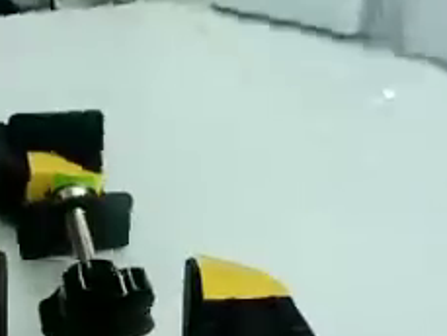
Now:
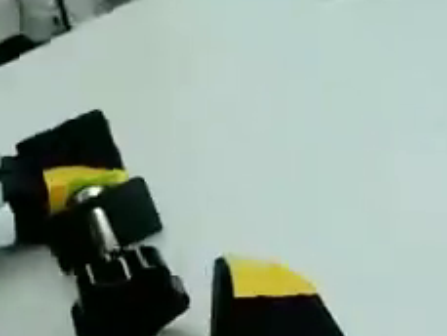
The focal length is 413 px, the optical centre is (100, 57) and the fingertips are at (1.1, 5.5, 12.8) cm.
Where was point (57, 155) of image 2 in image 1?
[45, 140]
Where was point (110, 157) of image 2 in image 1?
[93, 157]
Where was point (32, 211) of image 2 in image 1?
[9, 189]
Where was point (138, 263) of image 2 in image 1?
[130, 284]
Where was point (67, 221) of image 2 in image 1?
[42, 210]
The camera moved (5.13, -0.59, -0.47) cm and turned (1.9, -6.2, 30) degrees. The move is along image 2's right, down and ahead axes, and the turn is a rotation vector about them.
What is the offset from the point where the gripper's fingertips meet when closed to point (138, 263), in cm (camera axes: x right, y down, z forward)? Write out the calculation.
Match in image 1: (130, 284)
Lens distortion: too large to triangulate
Estimated depth ≈ 11.3 cm
Right of the camera ≈ 1.1 cm
Down from the camera ≈ 6.2 cm
Offset = (right, down, depth) - fingertips = (1.1, 6.2, 11.3) - (1.1, 5.5, 12.8) = (0.0, 0.7, -1.5) cm
Between the fingers? yes
